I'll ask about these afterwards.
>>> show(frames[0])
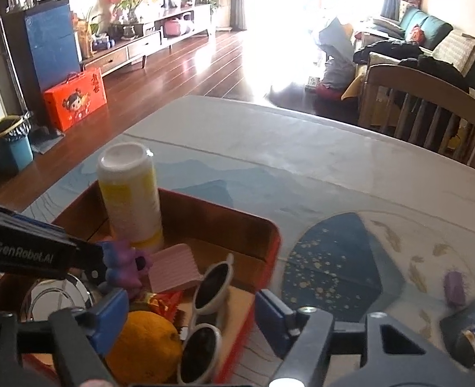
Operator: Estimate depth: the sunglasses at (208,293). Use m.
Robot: Maybe 0.24 metres.
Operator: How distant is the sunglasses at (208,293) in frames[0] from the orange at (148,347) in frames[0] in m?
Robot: The distance is about 0.07 metres.
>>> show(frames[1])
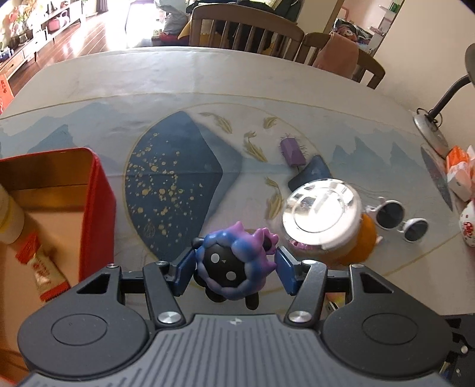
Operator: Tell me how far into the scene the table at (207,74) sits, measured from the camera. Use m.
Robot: 0.33 metres, roughly.
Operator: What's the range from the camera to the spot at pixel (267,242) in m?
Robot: I'd estimate 0.14 metres.
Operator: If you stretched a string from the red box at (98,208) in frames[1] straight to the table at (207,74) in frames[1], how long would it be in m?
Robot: The distance is about 0.29 metres.
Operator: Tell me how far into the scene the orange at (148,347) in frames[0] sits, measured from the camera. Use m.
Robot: Around 0.18 metres.
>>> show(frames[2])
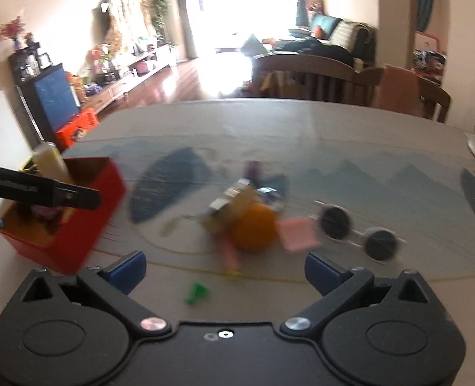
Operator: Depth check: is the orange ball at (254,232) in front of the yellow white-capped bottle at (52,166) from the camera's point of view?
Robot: yes
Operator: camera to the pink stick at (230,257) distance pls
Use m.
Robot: Its depth is about 0.26 metres.
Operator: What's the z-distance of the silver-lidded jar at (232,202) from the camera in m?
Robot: It's 0.25 metres away.
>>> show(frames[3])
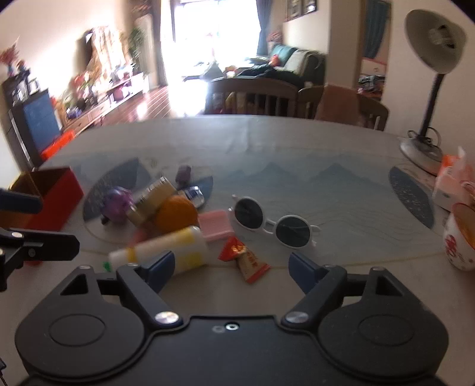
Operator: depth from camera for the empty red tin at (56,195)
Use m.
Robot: 0.28 metres, roughly.
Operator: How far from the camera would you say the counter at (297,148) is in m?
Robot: Roughly 0.45 metres.
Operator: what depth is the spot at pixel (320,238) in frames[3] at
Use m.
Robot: Its depth is about 0.28 metres.
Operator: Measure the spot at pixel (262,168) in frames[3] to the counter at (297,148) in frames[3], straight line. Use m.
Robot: That's roughly 0.11 metres.
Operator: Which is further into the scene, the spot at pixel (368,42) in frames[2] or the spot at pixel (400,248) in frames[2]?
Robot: The spot at pixel (368,42) in frames[2] lies farther out.
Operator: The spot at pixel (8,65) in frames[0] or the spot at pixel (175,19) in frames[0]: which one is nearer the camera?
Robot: The spot at pixel (8,65) in frames[0] is nearer.
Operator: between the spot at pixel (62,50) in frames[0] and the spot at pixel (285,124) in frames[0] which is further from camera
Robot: The spot at pixel (62,50) in frames[0] is more distant.
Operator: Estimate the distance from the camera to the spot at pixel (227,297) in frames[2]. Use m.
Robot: That's 0.24 metres.
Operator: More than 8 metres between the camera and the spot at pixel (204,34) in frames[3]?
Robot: no
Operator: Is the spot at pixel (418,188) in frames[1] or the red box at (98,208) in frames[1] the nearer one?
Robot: The red box at (98,208) in frames[1] sits closer.
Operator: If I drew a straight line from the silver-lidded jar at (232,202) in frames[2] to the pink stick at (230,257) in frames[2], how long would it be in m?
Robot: Close to 0.06 metres.
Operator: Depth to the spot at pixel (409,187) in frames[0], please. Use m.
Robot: About 0.42 metres.
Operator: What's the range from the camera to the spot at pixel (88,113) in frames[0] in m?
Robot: It's 2.15 metres away.
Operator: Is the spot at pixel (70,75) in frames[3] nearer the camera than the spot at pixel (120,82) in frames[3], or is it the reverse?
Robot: The spot at pixel (70,75) in frames[3], I think.
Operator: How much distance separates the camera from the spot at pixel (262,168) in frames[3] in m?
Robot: 0.40 metres.
